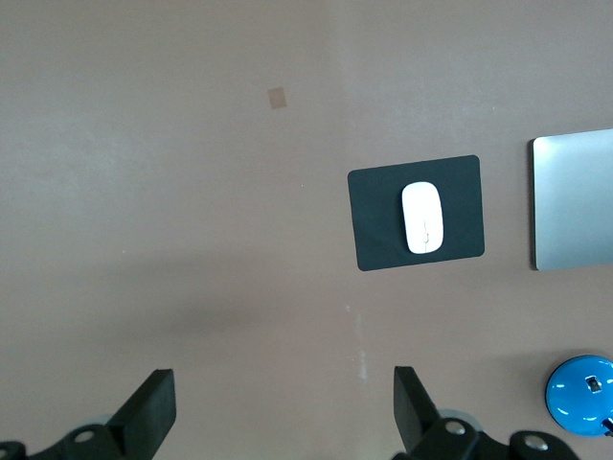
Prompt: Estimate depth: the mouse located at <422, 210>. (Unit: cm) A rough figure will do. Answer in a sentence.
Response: Along the camera's viewing axis, the mouse located at <422, 210> is 58 cm out.

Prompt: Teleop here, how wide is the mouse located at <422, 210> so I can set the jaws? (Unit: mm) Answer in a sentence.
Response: The true width of the mouse located at <422, 210> is 58 mm.

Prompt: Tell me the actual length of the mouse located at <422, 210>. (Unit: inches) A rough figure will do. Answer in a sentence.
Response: Lengthwise, the mouse located at <422, 210> comes in at around 4 in.

